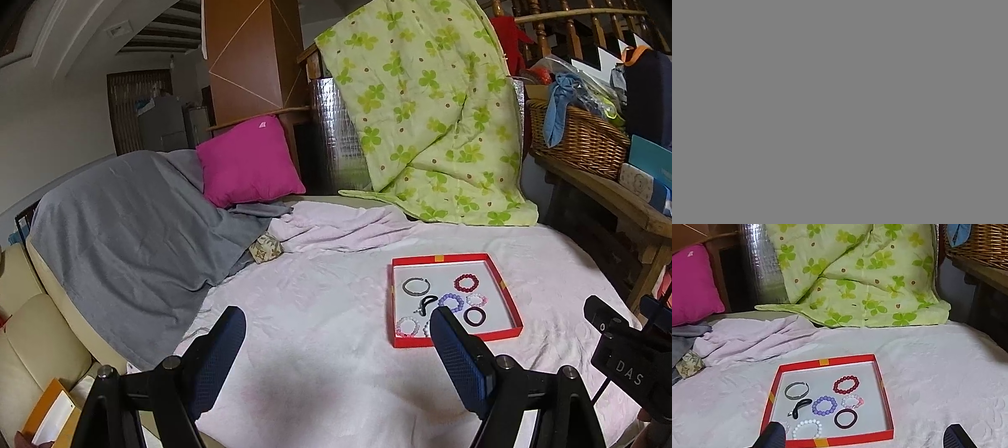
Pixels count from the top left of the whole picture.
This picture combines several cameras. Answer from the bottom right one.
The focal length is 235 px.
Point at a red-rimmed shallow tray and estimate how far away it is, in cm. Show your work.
Position in the image: (883, 402)
Edges: (765, 409), (886, 396)
Apparent size = √((886 − 765)² + (409 − 396)²) = 122 px
True size ≈ 28.2 cm
Depth = focal length × true size ÷ apparent size = 235 × 28.2 ÷ 122 = 54.3 cm
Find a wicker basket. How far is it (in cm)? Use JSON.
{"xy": [996, 241], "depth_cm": 62.9}
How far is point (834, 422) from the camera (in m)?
0.47
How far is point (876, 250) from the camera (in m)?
1.00
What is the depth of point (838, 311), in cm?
95.6
